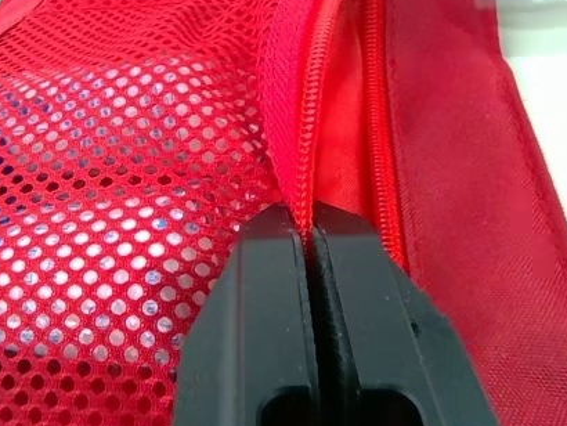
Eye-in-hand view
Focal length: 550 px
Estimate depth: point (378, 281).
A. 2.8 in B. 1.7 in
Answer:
A
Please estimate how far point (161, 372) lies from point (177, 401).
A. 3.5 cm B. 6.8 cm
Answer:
A
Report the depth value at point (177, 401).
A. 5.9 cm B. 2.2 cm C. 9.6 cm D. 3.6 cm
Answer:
A
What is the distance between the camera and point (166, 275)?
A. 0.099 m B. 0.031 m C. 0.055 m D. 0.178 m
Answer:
A
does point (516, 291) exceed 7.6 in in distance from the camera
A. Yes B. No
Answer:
B
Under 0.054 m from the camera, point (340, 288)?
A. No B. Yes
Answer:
A
